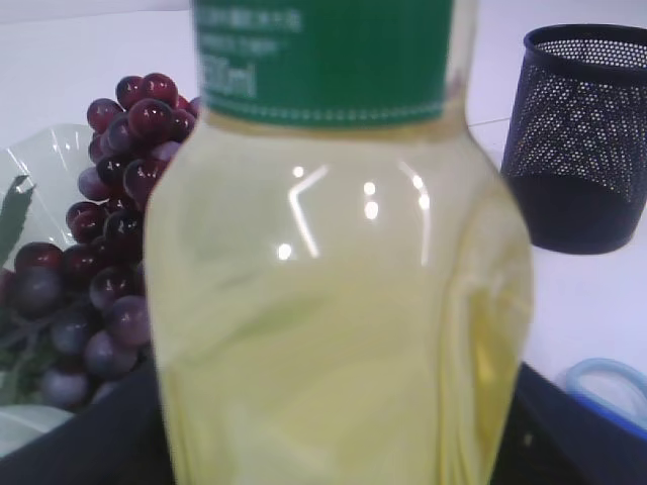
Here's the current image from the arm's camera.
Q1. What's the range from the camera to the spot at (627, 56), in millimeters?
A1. 281 mm

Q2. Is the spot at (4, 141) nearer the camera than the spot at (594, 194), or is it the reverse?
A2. the spot at (594, 194)

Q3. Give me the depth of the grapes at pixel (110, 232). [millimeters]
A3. 202 mm

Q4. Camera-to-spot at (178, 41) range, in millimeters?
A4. 607 mm

